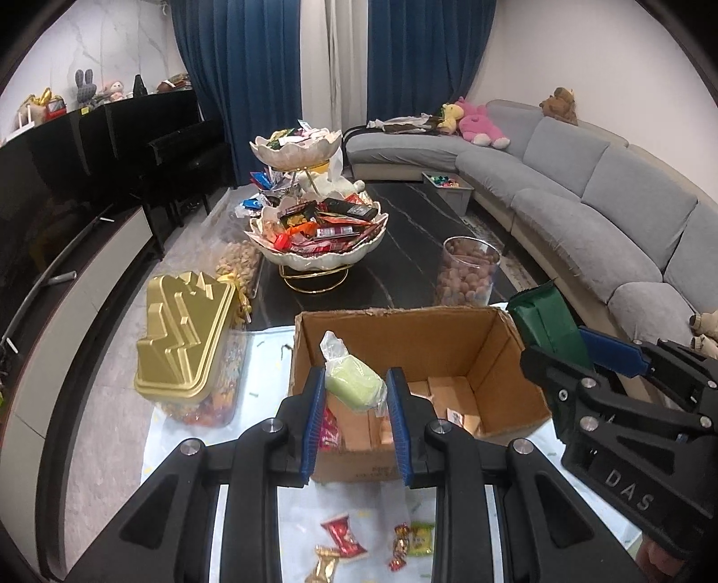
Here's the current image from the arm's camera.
What's the straight distance from the open cardboard box at <453, 354> over to the spot at <184, 340>, in millimeters?
About 341mm.
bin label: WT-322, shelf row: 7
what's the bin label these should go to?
WT-322
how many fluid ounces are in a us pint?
there are 16 us fluid ounces in a us pint.
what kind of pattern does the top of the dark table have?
it's black with thin, pale marble-like veins running across it.
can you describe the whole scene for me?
it's a living room with a long grey sofa, dark blue curtains and a dark table with tiered dishes full of wrapped snacks. in front there's a cardboard box, a clear container with a gold lid and a few loose sweets on a pale cloth. black gripper arms reach in from the bottom and right, and one holds a pale green wrapped item over the box.
For pixel <159, 152> and the spot at <184, 340>, whose distance to the camera is larger?
My answer is pixel <159, 152>.
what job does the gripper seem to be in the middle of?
sorting or packing wrapped snacks
How much farther away does the open cardboard box at <453, 354> sit than the pale green wrapped snack at <354, 389>, in millimeters?
Around 232mm, I think.
Who's farther from the camera here, pixel <315, 198> or pixel <520, 281>?
That's pixel <520, 281>.
